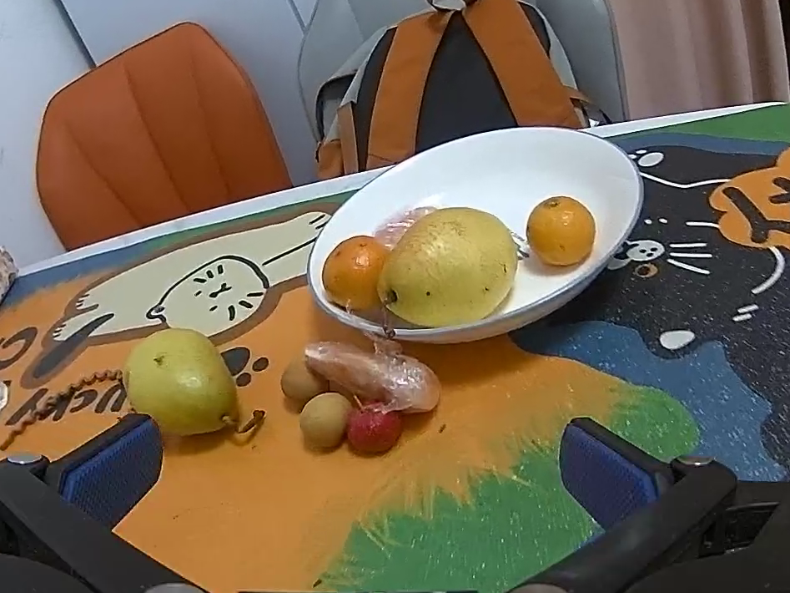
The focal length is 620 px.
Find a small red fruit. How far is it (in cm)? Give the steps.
Pixel: (374, 429)
Edge pixels: (346, 428), (400, 432)
Span in the image = √((400 - 346)² + (432 - 428)²) = 54 px
True span ≈ 2.6 cm
Depth = focal length · true span / span in the image = 620 · 2.6 / 54 = 29.9 cm
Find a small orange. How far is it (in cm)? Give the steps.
Pixel: (560, 230)
Edge pixels: (561, 196), (561, 266)
Span in the image = 266 - 196 = 70 px
True span ≈ 3.7 cm
Depth = focal length · true span / span in the image = 620 · 3.7 / 70 = 32.8 cm
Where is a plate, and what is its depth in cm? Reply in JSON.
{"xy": [500, 173], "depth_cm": 41.8}
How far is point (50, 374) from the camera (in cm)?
48.8
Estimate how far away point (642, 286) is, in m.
0.308
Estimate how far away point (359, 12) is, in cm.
85.7
